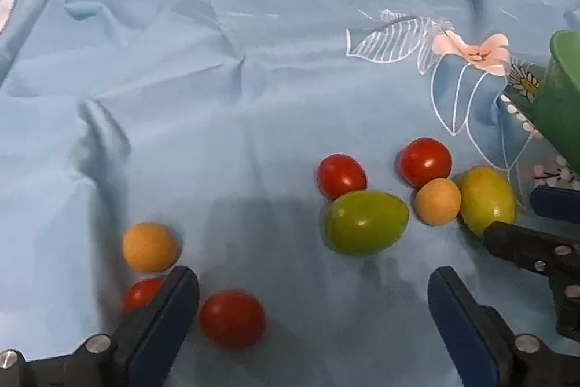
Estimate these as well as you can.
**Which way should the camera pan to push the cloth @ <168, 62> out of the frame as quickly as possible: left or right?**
right

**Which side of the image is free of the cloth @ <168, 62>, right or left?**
right

